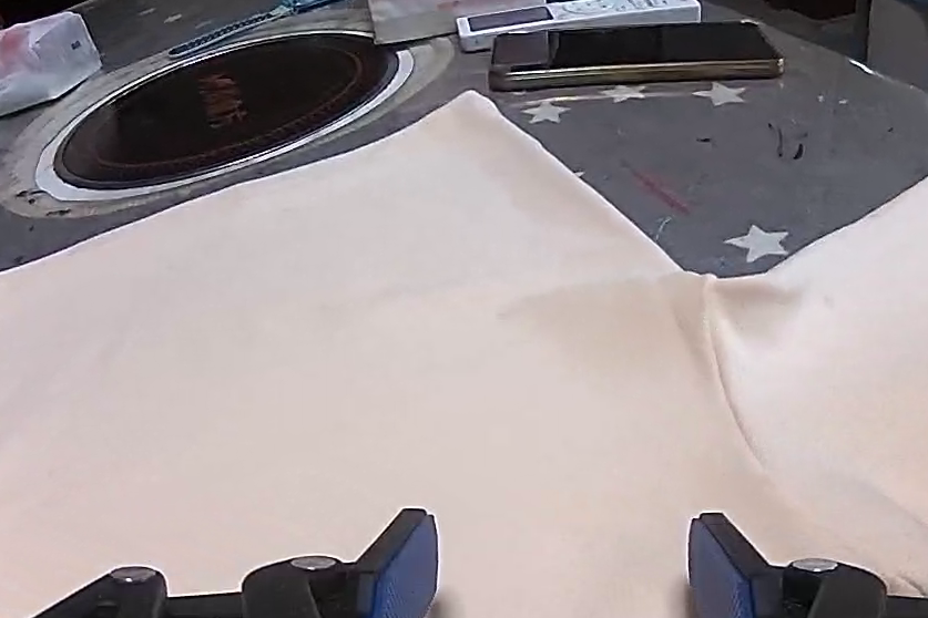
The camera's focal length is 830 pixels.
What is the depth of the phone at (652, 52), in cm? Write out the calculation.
Physical size ≈ 16.2 cm
Edges: (492, 60), (773, 47)
Apparent size = √((773 - 492)² + (60 - 47)²) = 281 px
Distance = focal length × physical size / apparent size = 830 × 16.2 / 281 = 47.9 cm
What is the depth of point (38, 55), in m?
0.520
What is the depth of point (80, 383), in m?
0.257
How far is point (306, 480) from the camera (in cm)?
21.8
